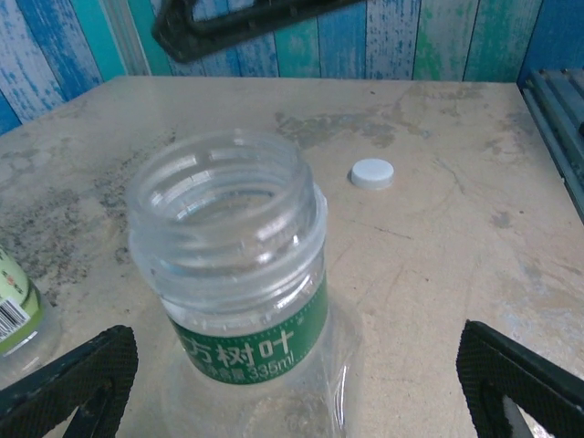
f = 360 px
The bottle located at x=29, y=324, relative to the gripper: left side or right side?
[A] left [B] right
[A]
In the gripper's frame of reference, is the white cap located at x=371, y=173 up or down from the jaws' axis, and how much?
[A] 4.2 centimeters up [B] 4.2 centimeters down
[B]
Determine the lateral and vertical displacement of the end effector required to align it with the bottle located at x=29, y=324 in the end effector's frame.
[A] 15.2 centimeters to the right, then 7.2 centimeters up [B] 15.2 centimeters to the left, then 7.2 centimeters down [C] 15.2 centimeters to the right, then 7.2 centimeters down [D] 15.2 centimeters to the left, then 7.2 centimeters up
[B]
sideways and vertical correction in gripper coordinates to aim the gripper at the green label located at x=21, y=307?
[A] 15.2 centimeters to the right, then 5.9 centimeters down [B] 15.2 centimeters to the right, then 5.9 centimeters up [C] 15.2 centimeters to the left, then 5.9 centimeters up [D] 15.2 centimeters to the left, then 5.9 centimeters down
[D]
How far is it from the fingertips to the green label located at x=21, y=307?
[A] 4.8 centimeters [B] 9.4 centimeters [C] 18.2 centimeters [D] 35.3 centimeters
[C]
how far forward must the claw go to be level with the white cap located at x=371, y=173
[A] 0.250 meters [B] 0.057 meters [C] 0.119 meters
[A]
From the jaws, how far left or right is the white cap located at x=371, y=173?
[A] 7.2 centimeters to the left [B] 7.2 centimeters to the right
[B]
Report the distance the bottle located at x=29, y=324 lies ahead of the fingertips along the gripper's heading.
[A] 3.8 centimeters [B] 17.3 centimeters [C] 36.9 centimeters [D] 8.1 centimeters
[D]
